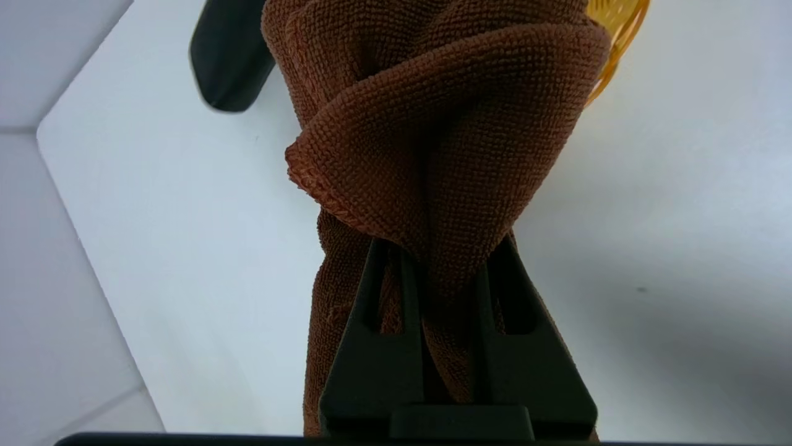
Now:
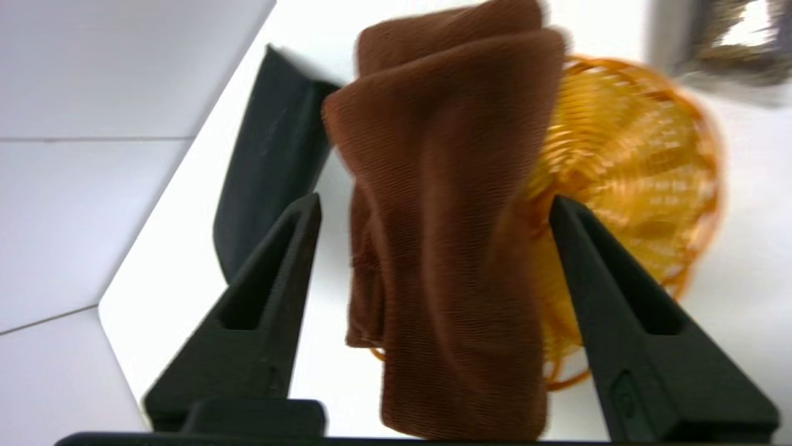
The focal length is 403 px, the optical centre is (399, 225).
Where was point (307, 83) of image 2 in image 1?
out of view
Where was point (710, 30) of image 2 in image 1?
out of view
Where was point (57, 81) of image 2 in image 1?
out of view
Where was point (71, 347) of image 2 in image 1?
[13, 175]
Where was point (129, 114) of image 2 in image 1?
out of view
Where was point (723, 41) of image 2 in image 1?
out of view
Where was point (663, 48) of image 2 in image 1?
out of view
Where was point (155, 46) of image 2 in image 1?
out of view
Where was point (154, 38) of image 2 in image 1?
out of view
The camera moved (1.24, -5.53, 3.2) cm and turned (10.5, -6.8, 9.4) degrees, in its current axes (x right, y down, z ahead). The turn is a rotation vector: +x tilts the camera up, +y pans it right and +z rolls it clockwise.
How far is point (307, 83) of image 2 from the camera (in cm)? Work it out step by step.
In image 1: out of view, so can't triangulate
Estimated depth ≈ 23.5 cm
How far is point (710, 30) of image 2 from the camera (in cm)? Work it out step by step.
In image 1: out of view, so can't triangulate
Estimated depth ≈ 13.9 cm
